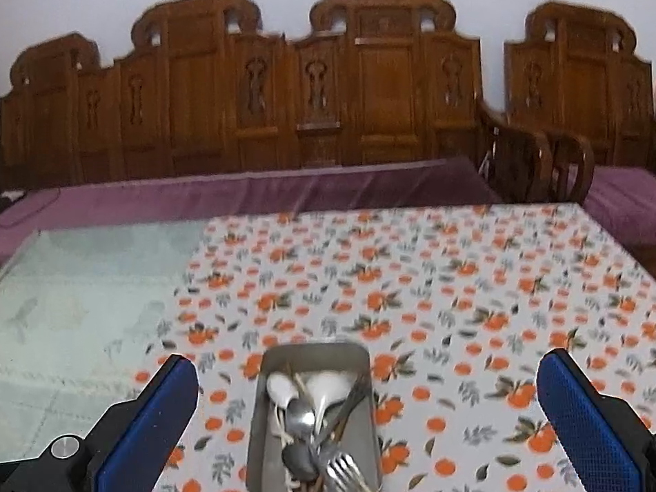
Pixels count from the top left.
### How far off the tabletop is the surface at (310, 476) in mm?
24

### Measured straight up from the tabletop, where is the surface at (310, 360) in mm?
27

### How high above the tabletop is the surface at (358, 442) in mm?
0

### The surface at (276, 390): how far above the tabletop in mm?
33

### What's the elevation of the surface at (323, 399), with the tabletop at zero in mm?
19

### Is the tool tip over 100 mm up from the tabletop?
Yes

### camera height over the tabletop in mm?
396

